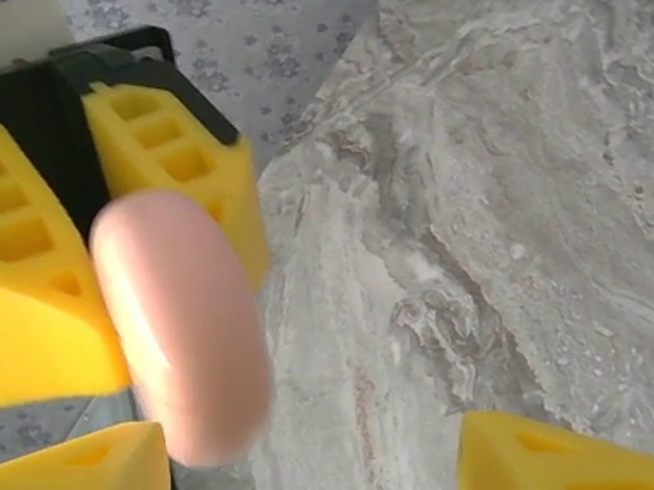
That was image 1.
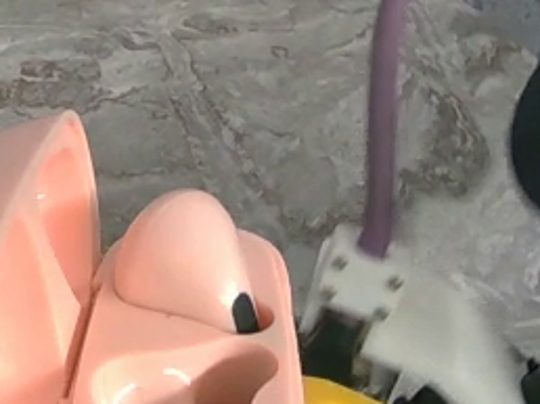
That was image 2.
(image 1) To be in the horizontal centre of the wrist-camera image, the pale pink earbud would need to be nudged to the right.
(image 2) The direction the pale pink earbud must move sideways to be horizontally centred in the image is right.
